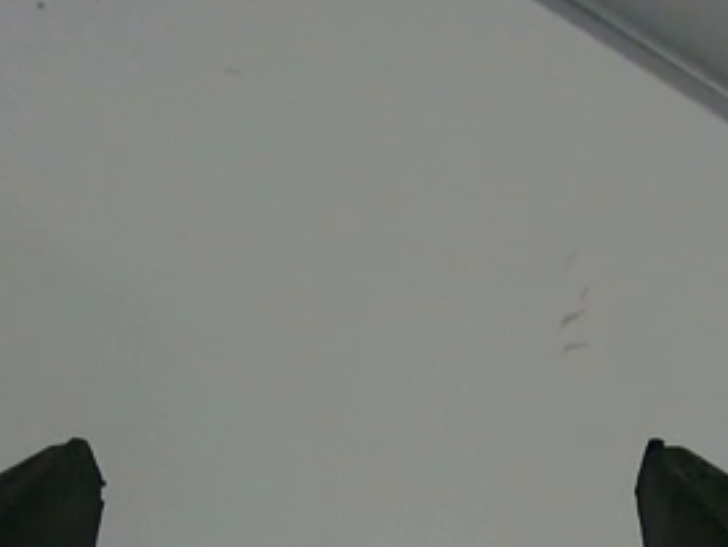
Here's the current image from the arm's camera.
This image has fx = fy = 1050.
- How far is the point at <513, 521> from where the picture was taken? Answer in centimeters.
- About 47.6 centimeters.
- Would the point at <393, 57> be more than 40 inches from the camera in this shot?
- no
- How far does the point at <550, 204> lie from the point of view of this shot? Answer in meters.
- Roughly 0.592 meters from the viewpoint.
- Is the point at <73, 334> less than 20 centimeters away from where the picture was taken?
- no
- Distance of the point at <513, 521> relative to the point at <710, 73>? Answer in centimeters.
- Looks like 42.0 centimeters.
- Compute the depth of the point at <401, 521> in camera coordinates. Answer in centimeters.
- Its depth is about 45.9 centimeters.
